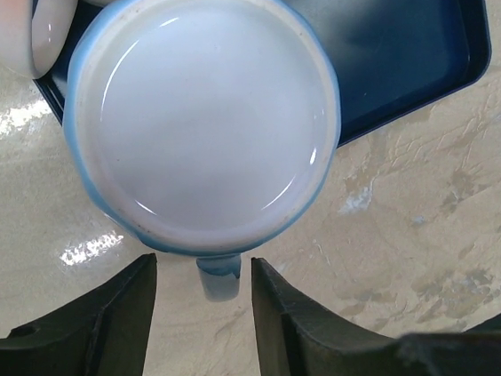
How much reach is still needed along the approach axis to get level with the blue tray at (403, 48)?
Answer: About 0.107 m.
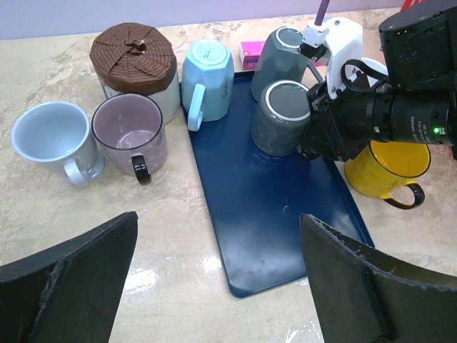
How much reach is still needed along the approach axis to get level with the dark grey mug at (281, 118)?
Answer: About 0.227 m.
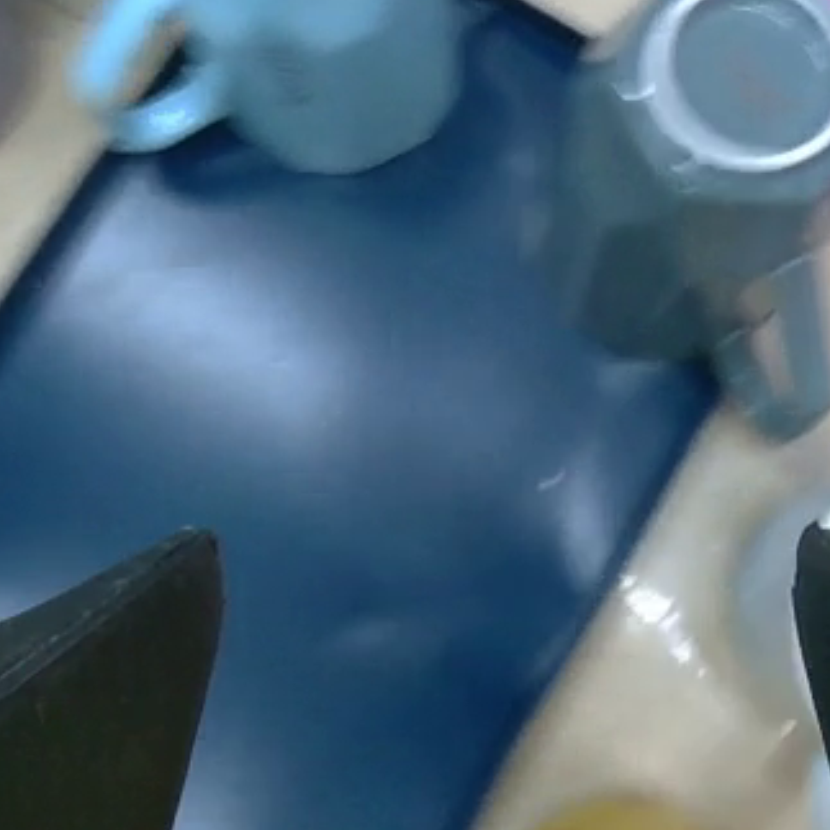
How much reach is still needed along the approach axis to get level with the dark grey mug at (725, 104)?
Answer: About 0.115 m.
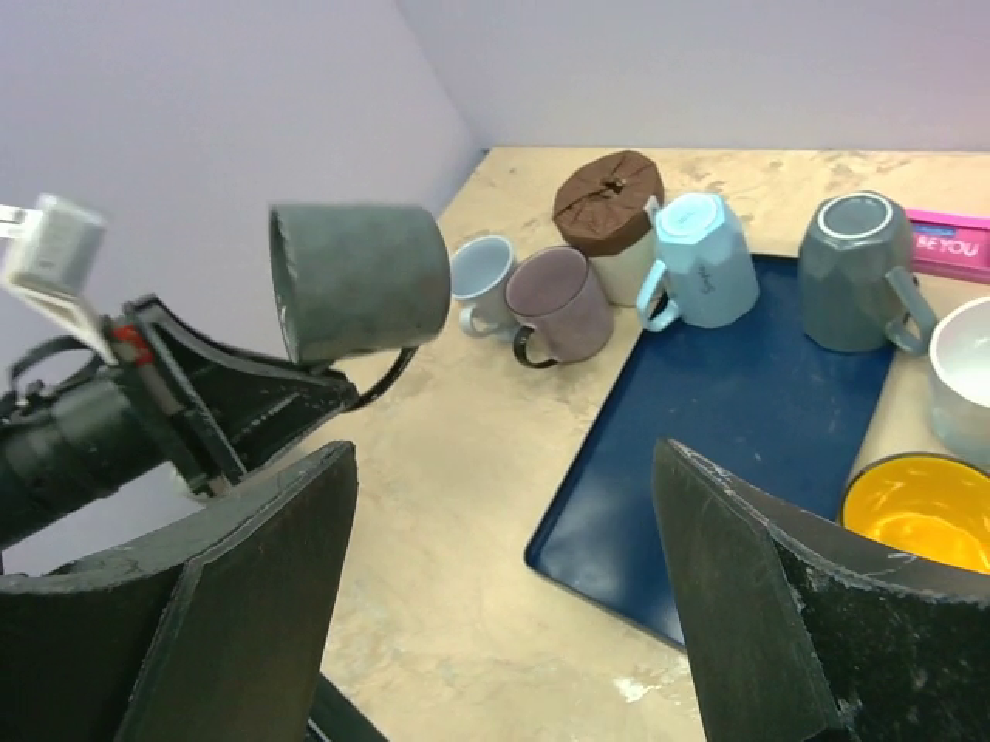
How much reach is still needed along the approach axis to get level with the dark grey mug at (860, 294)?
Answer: About 0.254 m.
